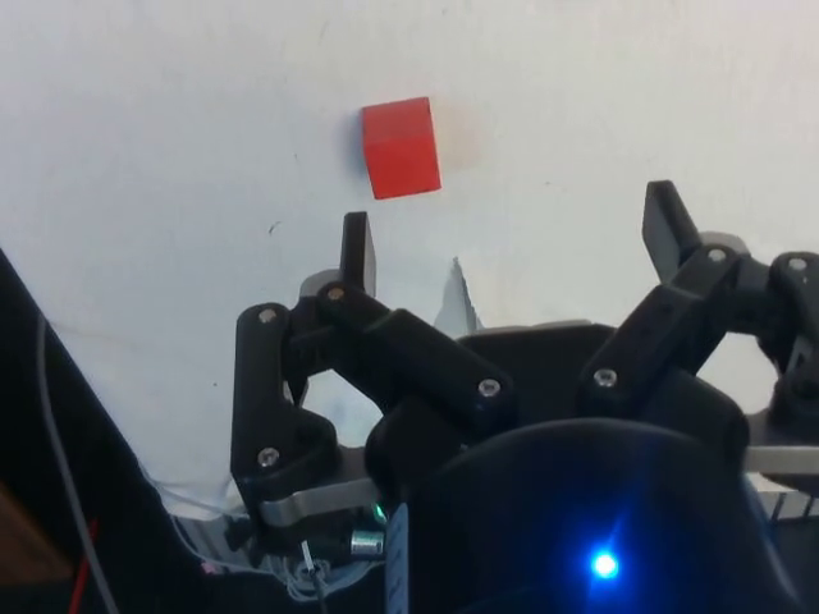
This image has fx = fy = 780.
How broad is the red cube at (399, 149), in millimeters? About 50 mm.
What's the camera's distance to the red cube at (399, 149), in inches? 21.1 in from the camera.
